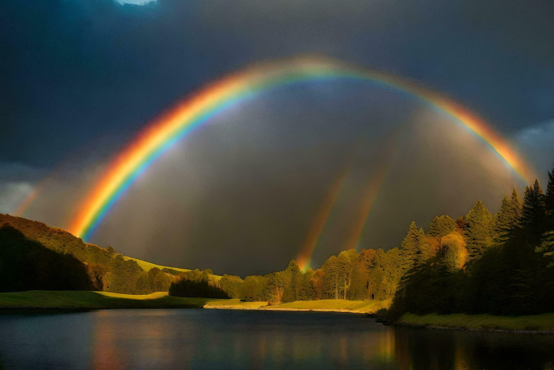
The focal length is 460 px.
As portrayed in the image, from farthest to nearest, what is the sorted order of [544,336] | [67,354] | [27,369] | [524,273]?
1. [524,273]
2. [544,336]
3. [67,354]
4. [27,369]

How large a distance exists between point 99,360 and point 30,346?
1447 cm

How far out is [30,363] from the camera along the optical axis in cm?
4193

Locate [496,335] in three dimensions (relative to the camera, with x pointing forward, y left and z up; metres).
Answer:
(65.25, -31.60, -21.61)

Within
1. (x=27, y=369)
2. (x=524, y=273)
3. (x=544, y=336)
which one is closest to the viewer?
(x=27, y=369)

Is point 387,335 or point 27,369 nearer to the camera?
point 27,369

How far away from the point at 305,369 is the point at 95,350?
26.8 metres

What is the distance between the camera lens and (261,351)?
54.0 m

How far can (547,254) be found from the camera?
63594mm

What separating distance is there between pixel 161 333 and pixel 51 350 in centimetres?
2803

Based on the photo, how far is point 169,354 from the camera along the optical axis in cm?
5103

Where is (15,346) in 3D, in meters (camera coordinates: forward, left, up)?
(53.35, 30.52, -18.88)

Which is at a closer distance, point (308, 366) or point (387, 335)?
point (308, 366)

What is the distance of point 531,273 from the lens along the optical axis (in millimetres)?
70554

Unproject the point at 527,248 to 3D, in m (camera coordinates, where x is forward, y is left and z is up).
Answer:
(74.74, -41.24, -10.37)

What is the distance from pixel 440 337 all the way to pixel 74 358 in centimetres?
4927

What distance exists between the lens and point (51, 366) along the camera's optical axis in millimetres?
40974

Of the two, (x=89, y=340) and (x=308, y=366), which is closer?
(x=308, y=366)

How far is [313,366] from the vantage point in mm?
42377

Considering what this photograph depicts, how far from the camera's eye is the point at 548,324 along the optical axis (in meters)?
64.2

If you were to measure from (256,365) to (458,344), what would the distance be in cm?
2757

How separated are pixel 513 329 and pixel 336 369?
4253 cm

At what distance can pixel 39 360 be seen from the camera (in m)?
44.0
